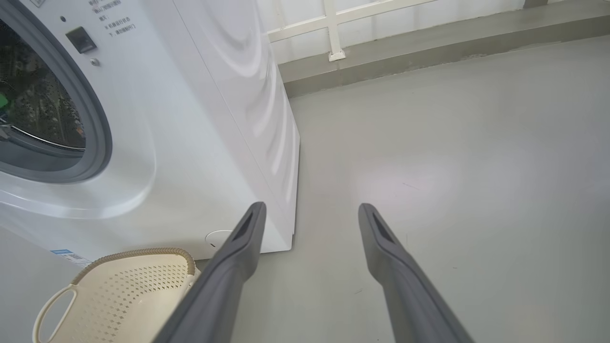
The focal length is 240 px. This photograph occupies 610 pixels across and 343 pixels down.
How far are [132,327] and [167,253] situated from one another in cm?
22.2

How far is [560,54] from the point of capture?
0.735 meters

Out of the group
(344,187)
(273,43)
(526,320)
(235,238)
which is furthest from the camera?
(273,43)

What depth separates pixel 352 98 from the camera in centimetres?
86.7

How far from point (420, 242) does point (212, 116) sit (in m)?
0.405

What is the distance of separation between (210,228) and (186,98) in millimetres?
251

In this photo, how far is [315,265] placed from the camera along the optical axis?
44.9 centimetres

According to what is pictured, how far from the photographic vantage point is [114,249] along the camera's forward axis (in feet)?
1.594

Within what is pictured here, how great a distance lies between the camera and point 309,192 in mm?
591

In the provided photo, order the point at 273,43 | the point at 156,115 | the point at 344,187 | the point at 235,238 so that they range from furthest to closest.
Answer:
the point at 273,43, the point at 344,187, the point at 156,115, the point at 235,238

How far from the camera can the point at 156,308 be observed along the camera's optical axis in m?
0.486

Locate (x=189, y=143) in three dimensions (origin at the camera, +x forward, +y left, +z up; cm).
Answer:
(28.6, 14.2, 3.3)

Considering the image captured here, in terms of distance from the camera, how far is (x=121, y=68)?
0.743 ft

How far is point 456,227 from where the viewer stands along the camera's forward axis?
428 mm

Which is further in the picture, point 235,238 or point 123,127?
point 123,127

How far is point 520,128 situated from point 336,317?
61.1 centimetres

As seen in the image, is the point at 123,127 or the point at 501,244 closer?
the point at 123,127

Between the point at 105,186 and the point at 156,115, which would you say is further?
the point at 105,186

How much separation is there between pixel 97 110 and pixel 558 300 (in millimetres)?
663

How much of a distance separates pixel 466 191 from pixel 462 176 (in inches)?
1.63

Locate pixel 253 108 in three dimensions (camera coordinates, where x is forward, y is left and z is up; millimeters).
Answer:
(392, 87, 104)

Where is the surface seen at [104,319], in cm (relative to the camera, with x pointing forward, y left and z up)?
(44.5, 40.2, -29.9)

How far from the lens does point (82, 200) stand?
1.305ft
